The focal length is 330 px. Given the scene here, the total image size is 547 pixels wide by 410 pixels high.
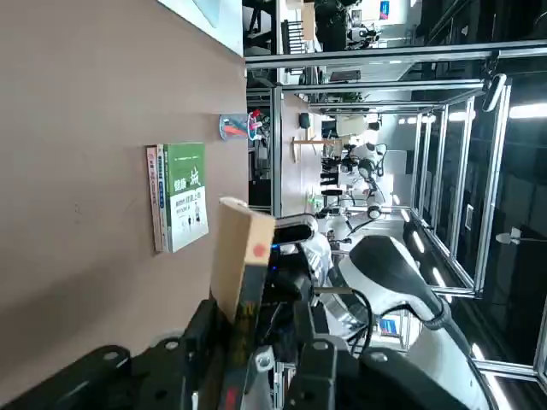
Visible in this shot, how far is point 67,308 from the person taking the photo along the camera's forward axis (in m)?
0.508

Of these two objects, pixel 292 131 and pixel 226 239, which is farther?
pixel 292 131

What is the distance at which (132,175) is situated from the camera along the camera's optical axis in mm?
645

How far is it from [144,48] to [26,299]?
0.503 meters

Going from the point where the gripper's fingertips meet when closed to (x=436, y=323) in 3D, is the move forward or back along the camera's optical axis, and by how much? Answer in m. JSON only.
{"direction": "forward", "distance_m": 0.316}

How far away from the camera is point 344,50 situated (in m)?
1.173

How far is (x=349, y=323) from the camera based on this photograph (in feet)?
1.246

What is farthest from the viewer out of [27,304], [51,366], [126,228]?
[126,228]

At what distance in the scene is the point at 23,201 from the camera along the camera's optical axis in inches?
17.03

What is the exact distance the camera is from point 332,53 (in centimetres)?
117.7

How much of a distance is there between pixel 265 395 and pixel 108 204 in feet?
1.563

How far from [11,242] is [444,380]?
24.08 inches

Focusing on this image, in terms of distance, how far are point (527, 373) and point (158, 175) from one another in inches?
67.17

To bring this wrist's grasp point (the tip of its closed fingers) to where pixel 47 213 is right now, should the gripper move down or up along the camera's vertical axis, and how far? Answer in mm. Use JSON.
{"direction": "up", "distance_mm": 46}

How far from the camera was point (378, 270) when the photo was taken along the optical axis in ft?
1.389

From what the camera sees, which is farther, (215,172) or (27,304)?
(215,172)

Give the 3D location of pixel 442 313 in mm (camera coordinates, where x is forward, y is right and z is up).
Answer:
(472, 239, -148)

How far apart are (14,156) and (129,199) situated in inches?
9.27

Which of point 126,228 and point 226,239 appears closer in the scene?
point 226,239

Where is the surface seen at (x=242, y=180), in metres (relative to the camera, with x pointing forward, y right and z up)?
(1.290, -0.127, 0.113)

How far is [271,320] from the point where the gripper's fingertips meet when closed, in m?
0.089

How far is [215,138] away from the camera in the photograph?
1035mm

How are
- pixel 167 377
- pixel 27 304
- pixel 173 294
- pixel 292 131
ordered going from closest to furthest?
pixel 167 377 < pixel 27 304 < pixel 173 294 < pixel 292 131

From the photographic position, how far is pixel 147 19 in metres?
0.667

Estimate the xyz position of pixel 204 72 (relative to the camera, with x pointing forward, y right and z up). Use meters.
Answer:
(0.934, -0.199, 0.390)

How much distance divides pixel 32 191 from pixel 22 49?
184mm

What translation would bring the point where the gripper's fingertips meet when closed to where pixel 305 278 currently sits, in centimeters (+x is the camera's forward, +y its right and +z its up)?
(12.2, 3.4, -0.7)
